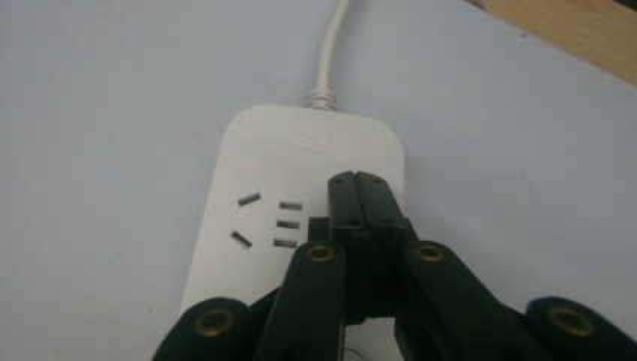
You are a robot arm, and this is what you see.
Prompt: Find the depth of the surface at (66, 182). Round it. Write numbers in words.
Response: Six inches

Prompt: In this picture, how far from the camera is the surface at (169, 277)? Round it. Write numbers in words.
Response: Five inches

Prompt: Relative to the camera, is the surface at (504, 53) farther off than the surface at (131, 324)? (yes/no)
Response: Yes

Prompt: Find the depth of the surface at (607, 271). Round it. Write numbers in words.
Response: Six inches

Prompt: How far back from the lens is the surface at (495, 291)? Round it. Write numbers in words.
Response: Five inches

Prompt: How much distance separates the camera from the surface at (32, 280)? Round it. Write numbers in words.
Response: Five inches

